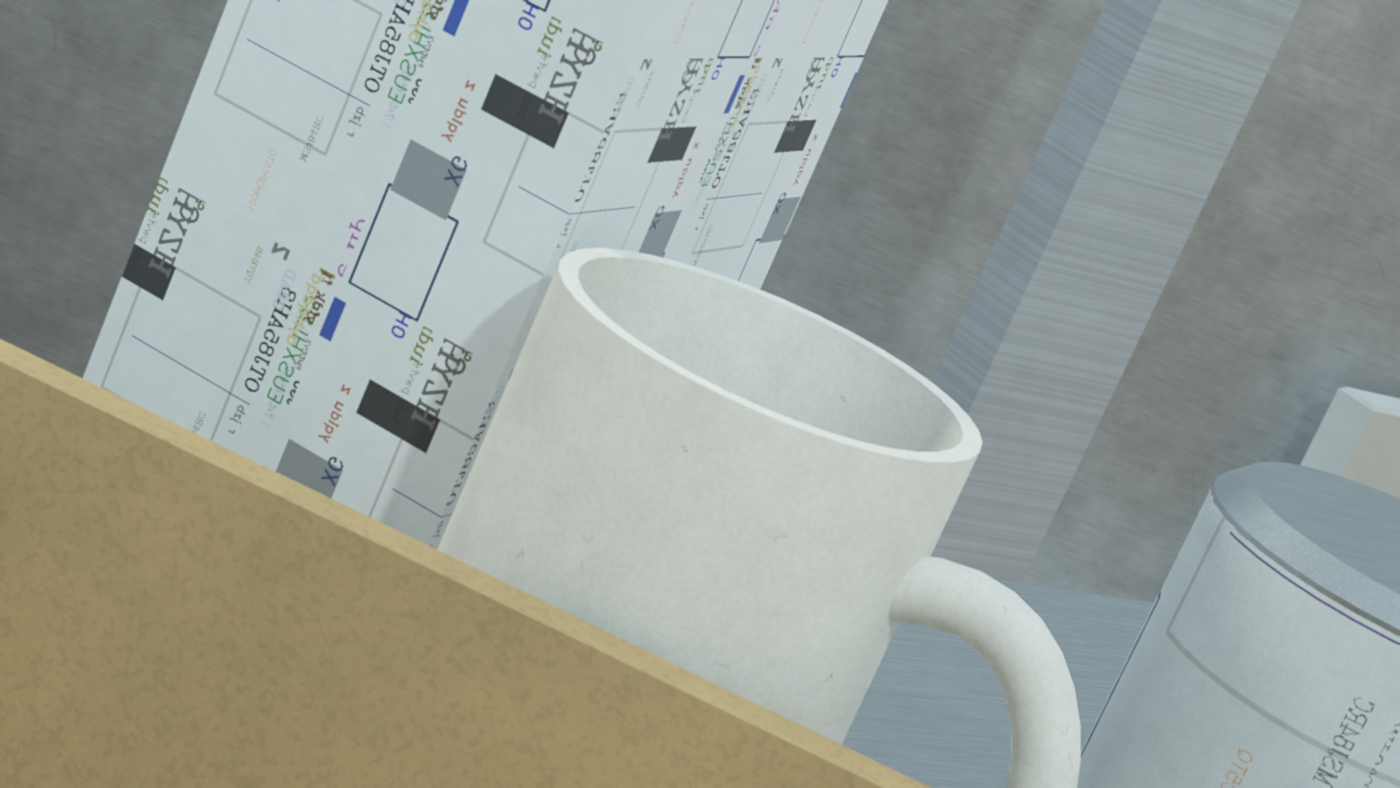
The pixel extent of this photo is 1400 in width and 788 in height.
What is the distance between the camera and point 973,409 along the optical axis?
6.471 ft

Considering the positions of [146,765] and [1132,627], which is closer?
[146,765]

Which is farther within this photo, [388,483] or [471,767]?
[388,483]

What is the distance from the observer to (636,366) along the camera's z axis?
0.45 m

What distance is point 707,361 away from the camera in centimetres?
50.6

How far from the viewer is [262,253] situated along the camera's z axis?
1.683 feet

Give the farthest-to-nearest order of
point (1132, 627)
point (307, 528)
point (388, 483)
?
point (1132, 627) > point (388, 483) > point (307, 528)

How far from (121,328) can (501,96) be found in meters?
0.08

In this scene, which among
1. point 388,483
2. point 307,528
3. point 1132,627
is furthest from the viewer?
point 1132,627

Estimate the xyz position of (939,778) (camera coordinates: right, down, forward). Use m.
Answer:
(0.049, 0.079, 0.668)

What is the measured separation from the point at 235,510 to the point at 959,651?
331 mm

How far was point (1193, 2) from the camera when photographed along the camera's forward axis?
1.91m

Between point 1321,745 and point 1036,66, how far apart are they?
2306 mm

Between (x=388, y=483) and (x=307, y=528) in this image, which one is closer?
(x=307, y=528)

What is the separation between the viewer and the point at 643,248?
1.721 feet

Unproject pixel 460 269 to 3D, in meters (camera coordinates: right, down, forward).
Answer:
(-0.037, -0.019, 0.499)

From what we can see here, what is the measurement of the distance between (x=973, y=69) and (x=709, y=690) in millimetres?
2365

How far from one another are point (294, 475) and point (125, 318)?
0.129 feet

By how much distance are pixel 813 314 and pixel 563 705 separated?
9.1 cm

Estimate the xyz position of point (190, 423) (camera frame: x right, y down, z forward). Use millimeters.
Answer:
(-82, 5, 521)

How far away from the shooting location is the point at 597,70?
0.49m

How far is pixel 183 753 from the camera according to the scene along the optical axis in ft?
1.49

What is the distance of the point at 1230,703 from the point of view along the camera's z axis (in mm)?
510
